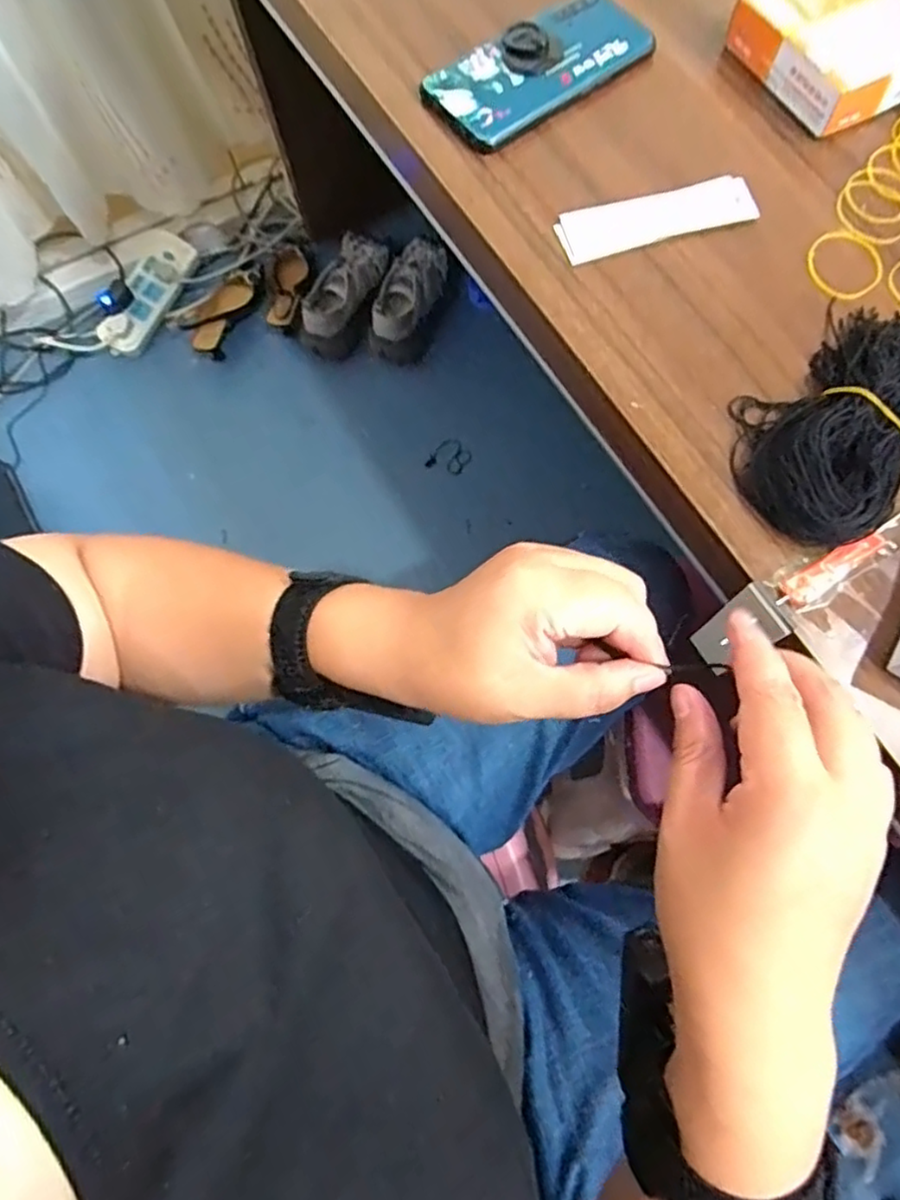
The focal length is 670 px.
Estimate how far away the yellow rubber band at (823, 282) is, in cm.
42.5
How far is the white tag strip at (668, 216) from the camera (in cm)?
42.6
